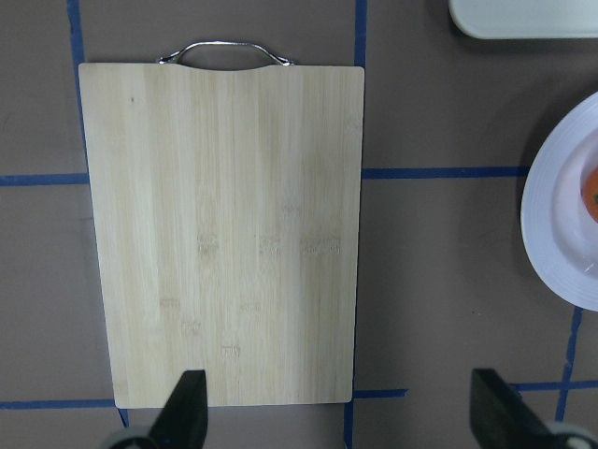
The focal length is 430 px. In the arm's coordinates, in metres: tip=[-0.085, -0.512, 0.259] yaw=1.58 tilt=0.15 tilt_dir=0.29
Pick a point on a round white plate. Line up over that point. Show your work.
Round white plate: at (559, 229)
Spot straight below the gripper: (303, 221)
Offset right in the image: about 0.241 m
Offset up in the image: about -0.012 m
Image right, in the arm's axes = (cos(yaw), sin(yaw)) = (cos(1.58), sin(1.58)) = (-0.009, 1.000)
Image up, in the arm's axes = (-sin(yaw), cos(yaw)) = (-1.000, -0.009)
Move = offset right * image right + offset up * image up = 0.241 * (-0.009, 1.000) + (-0.012) * (-1.000, -0.009) = (0.010, 0.241) m
Target = tip + move = (-0.085, -0.512) + (0.010, 0.241) = (-0.075, -0.271) m
Distance to move = sqrt(0.010^2 + 0.241^2) = 0.241 m
Lined up already (within 0.02 m)? 0.241 >= 0.02, so no
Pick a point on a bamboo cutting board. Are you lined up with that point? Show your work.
Bamboo cutting board: at (225, 177)
Spot straight below the gripper: (303, 221)
Offset right in the image: about -0.069 m
Offset up in the image: about 0.043 m
Image right, in the arm's axes = (cos(yaw), sin(yaw)) = (cos(1.58), sin(1.58)) = (-0.009, 1.000)
Image up, in the arm's axes = (-sin(yaw), cos(yaw)) = (-1.000, -0.009)
Move = offset right * image right + offset up * image up = -0.069 * (-0.009, 1.000) + 0.043 * (-1.000, -0.009) = (-0.042, -0.069) m
Target = tip + move = (-0.085, -0.512) + (-0.042, -0.069) = (-0.127, -0.581) m
Distance to move = sqrt((-0.042)^2 + (-0.069)^2) = 0.081 m
Lined up (within 0.02 m)? 0.081 >= 0.02, so no
